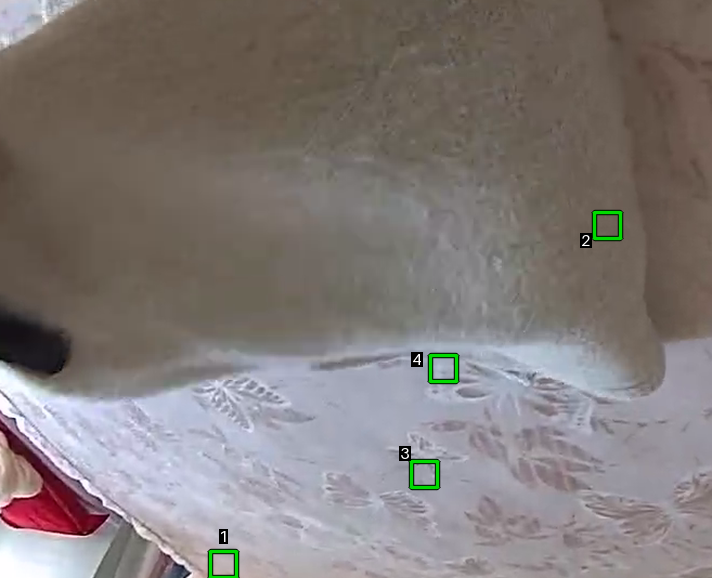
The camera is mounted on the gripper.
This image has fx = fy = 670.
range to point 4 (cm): 42.0
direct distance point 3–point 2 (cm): 38.2
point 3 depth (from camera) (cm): 56.1
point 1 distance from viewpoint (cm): 129.3
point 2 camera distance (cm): 22.7
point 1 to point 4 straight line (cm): 107.7
